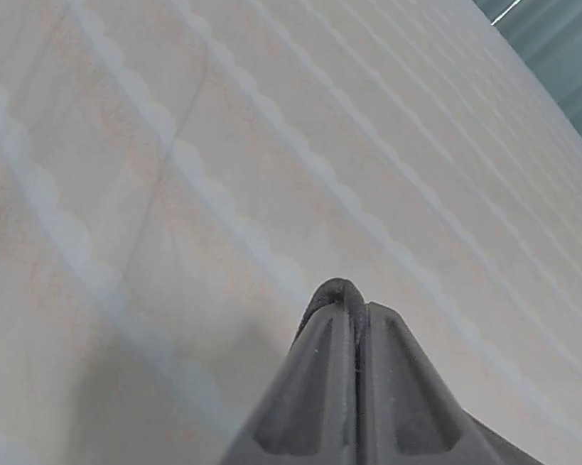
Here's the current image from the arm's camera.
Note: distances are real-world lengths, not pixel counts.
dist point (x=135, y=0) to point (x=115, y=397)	24.8 cm
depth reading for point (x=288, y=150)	25.1 cm
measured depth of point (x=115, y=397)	15.3 cm
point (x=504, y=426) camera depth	24.9 cm
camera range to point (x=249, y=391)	18.2 cm
